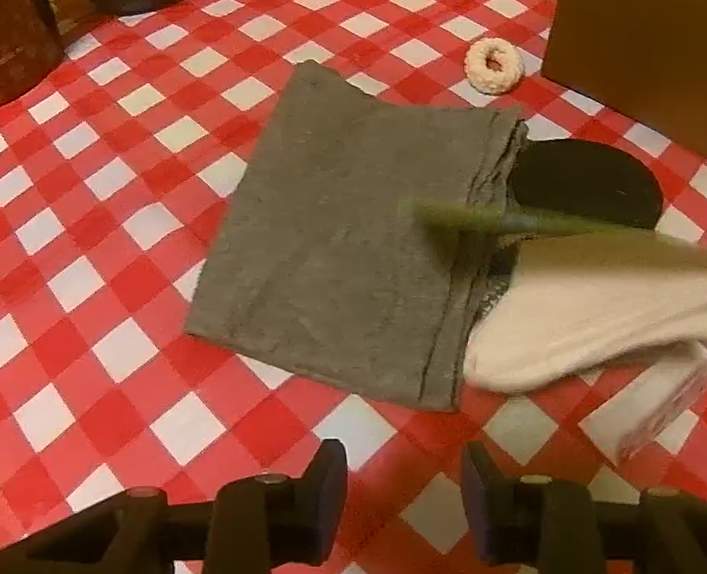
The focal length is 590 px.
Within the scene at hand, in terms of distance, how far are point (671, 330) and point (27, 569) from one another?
0.843 ft

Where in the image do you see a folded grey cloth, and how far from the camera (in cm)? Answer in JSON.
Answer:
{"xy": [359, 229], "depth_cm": 29.0}

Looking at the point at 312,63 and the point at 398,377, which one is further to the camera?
the point at 312,63

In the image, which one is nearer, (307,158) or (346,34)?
(307,158)

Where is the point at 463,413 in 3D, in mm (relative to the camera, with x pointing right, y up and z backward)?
(49, -57, -258)

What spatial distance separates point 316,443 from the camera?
0.826 feet

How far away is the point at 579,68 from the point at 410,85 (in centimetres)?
11.6

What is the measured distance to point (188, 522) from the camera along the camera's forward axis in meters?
0.092

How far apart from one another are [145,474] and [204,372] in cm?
5.7

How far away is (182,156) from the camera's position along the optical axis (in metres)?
0.349

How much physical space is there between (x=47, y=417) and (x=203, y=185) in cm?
15.8

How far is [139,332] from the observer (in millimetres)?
283

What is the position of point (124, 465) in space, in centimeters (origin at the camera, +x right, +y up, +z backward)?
(-10.6, -8.0, -24.5)

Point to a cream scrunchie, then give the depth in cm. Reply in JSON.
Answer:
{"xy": [494, 64], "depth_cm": 38.7}

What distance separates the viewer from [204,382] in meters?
0.269

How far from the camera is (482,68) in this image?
365mm

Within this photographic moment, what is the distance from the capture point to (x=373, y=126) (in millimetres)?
318

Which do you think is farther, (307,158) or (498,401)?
(307,158)

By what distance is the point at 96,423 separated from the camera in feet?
0.841
